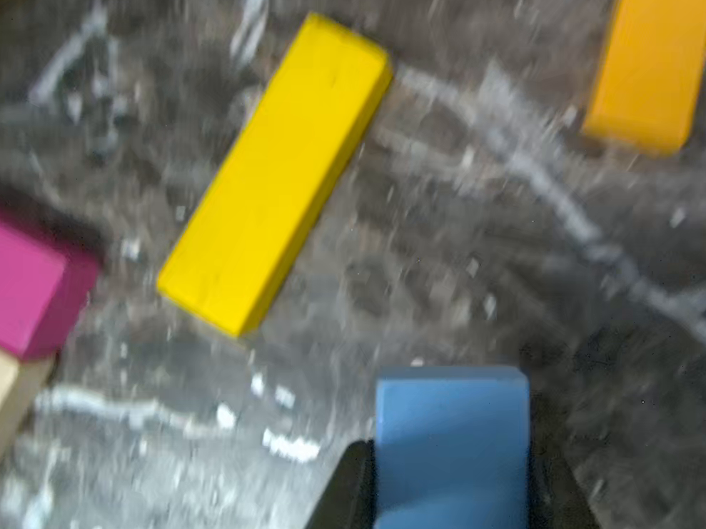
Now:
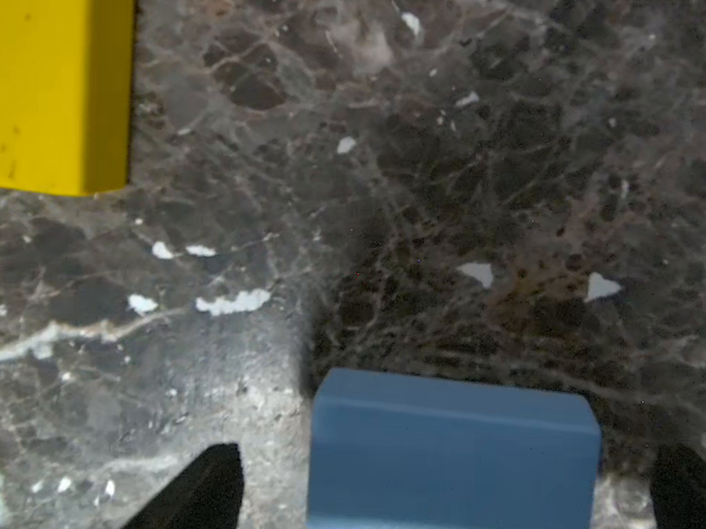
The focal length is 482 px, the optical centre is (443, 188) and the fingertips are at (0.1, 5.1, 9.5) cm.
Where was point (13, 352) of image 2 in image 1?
[115, 410]
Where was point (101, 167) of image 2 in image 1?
[256, 313]
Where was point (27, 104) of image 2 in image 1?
[236, 257]
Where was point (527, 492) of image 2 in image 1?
out of view
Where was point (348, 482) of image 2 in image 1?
out of view
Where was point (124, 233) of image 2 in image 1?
[238, 358]
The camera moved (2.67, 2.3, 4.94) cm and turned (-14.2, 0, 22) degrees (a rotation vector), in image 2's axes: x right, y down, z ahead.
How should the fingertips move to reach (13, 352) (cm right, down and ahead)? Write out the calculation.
Same point in image 1: (115, 410)
Lens distortion: small
With the camera's turn undone = (115, 410) rotated by (14.2, 0, -22) degrees = (223, 373)
Parallax in x = 223 - 13 = 210 px
Pixels from centre = 223 - 443 = -220 px
Depth = (focal length * move right - pixels from centre * move ahead) / parallax = (482 * 2.67 - (-220) * 4.94) / 210 = (1286.94 - (-1086.8)) / 210 = 2373.74 / 210 = 11.3 cm
Right of the camera ~ -10.1 cm
Down from the camera ~ 3.6 cm
From the fingertips = (right, down, depth) - fingertips = (-10.1, 3.6, 11.3) - (0.1, 5.1, 9.5) = (-10.2, -1.5, 1.8) cm
If I closed now, would that point be between the fingertips? no
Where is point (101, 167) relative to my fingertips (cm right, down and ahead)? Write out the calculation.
Same point in image 1: (256, 313)
Lens distortion: small
With the camera's turn undone = (256, 313) rotated by (14.2, 0, -22) degrees = (300, 251)
Parallax in x = 300 - 101 = 199 px
Pixels from centre = 300 - 443 = -143 px
Depth = (focal length * move right - pixels from centre * move ahead) / parallax = (482 * 2.67 - (-143) * 4.94) / 199 = (1286.94 - (-706.42)) / 199 = 1993.36 / 199 = 10.0 cm
Right of the camera = (x - centre x) * depth / focal length = (101 - 443) * 10.0 / 482 = -7.1 cm
Down from the camera = (y - centre y) * depth / focal length = (167 - 188) * 10.0 / 482 = -0.4 cm
From the fingertips = (right, down, depth) - fingertips = (-7.1, -0.4, 10.0) - (0.1, 5.1, 9.5) = (-7.2, -5.5, 0.5) cm
If I closed now, would that point be between the fingertips? no
